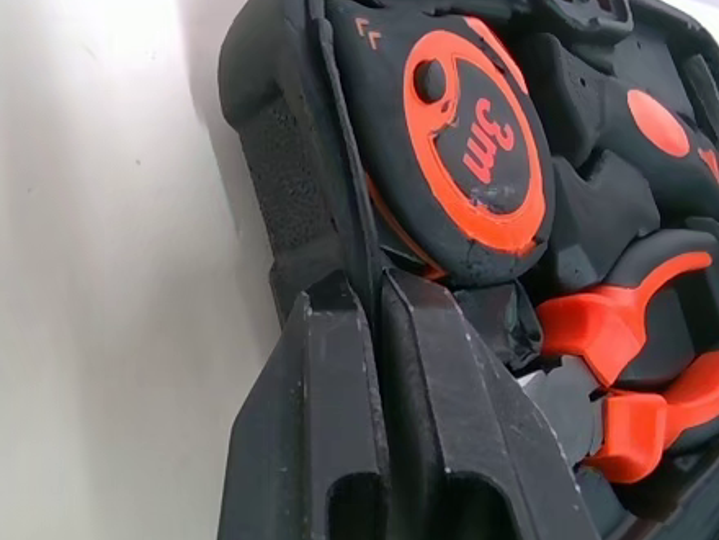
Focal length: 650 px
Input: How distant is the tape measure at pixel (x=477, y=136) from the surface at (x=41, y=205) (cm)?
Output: Estimated: 7.9 centimetres.
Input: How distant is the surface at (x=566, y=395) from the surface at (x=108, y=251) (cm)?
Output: Estimated: 8.9 centimetres.
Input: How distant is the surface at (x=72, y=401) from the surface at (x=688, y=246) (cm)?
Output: Estimated: 15.6 centimetres.
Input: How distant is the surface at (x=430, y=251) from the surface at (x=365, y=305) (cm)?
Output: Estimated: 2.3 centimetres.
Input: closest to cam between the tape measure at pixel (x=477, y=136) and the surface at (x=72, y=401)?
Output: That's the surface at (x=72, y=401).
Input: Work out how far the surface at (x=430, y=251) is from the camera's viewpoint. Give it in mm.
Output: The camera is 108 millimetres from the surface at (x=430, y=251).
